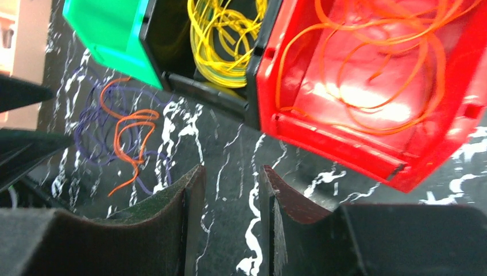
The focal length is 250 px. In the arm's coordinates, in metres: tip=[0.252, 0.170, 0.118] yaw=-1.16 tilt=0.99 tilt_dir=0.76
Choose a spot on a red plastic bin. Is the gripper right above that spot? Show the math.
Red plastic bin: at (398, 157)
Going straight down, the gripper lands at: (284, 161)
Gap right in the picture ≈ 0.093 m
Gap up in the picture ≈ 0.005 m
Picture right, in the arm's axes = (cos(yaw), sin(yaw)) = (cos(-1.16), sin(-1.16)) = (0.399, -0.917)
Picture up, in the arm's axes = (-sin(yaw), cos(yaw)) = (0.917, 0.399)
Move = gap right · picture right + gap up · picture up = 0.093 · (0.399, -0.917) + 0.005 · (0.917, 0.399) = (0.042, -0.083) m
Goal = tip + move = (0.252, 0.170) + (0.042, -0.083) = (0.294, 0.087) m
Distance to move = √(0.042² + (-0.083)²) = 0.093 m
Lined up (within 0.02 m)? 0.093 ≥ 0.02, so no
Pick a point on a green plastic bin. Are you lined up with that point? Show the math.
Green plastic bin: at (105, 21)
Going straight down, the gripper lands at: (284, 161)
Gap right in the picture ≈ -0.201 m
Gap up in the picture ≈ 0.165 m
Picture right, in the arm's axes = (cos(yaw), sin(yaw)) = (cos(-1.16), sin(-1.16)) = (0.399, -0.917)
Picture up, in the arm's axes = (-sin(yaw), cos(yaw)) = (0.917, 0.399)
Move = gap right · picture right + gap up · picture up = -0.201 · (0.399, -0.917) + 0.165 · (0.917, 0.399) = (0.071, 0.250) m
Goal = tip + move = (0.252, 0.170) + (0.071, 0.250) = (0.323, 0.420) m
Distance to move = √(0.071² + 0.250²) = 0.260 m
Lined up (within 0.02 m)? 0.260 ≥ 0.02, so no
